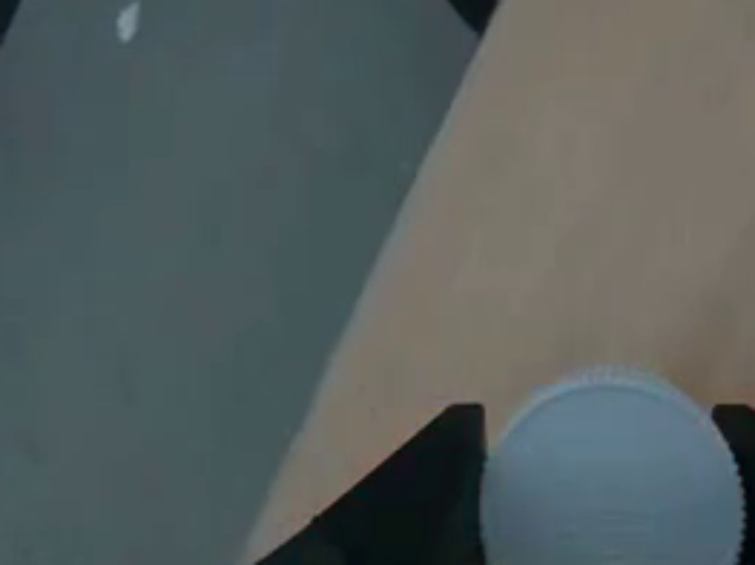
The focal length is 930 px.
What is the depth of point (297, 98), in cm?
134.1
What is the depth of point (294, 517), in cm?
16.3
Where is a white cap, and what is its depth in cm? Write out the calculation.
Pixel: (612, 494)
Opposite edges: (483, 504), (742, 504)
Apparent span = 742 - 483 = 259 px
True span ~ 2.4 cm
Distance = focal length * true span / apparent span = 930 * 2.4 / 259 = 8.6 cm
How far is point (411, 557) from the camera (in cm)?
6.9
